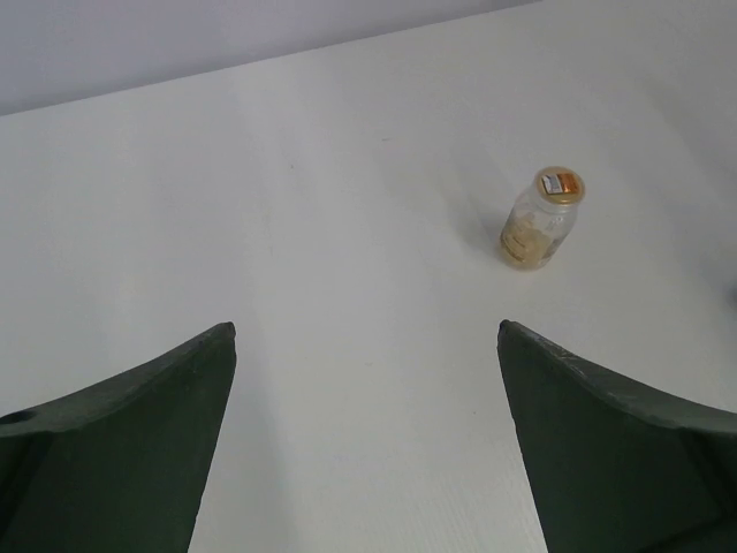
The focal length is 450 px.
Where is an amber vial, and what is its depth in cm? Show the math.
Pixel: (544, 213)
Opposite edges: (515, 204), (569, 232)
Size in pixels = sqrt((569 - 515)**2 + (232 - 204)**2) = 61 px
True size ~ 4.8 cm
Depth = focal length * true size / size in pixels = 450 * 4.8 / 61 = 35.4 cm
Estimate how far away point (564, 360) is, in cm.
10.7
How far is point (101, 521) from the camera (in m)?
0.077
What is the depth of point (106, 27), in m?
0.451
